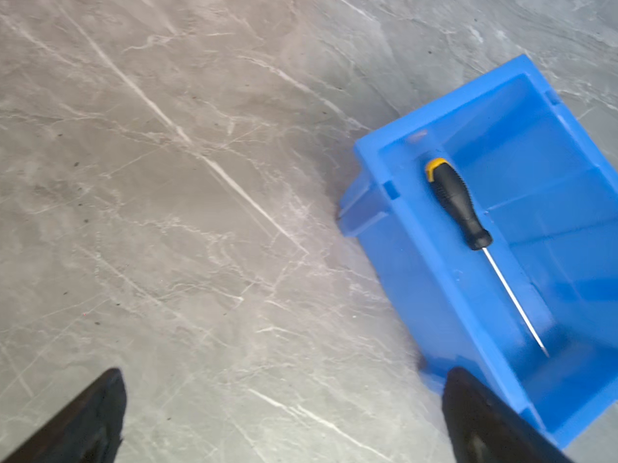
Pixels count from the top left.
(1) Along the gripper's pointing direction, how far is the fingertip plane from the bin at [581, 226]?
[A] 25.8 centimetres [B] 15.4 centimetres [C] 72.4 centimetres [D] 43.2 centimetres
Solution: B
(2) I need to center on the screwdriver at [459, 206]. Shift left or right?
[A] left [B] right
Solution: B
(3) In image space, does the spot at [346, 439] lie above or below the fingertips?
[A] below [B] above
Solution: A
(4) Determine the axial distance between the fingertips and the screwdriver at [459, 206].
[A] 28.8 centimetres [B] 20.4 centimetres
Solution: B
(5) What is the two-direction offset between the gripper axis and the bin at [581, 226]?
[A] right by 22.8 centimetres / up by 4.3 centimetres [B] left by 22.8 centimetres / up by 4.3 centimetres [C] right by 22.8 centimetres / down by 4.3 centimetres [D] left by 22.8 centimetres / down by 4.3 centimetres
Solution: C
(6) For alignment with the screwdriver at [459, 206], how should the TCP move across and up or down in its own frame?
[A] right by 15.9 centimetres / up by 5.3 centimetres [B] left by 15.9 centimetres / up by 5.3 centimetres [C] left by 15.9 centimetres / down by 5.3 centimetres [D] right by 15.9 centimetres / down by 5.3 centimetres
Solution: D
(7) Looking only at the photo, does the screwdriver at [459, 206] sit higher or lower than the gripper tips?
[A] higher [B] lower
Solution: A
